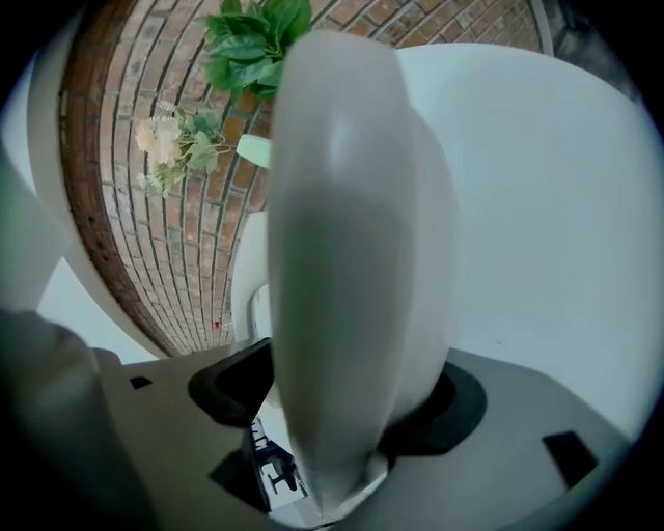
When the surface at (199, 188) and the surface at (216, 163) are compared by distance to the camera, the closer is the surface at (216, 163).
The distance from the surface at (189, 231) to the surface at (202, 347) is 59.6 inches.
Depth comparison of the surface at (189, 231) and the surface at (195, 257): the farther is the surface at (195, 257).
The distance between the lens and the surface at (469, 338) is 3.2 inches.
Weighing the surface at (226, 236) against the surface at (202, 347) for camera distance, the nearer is the surface at (226, 236).
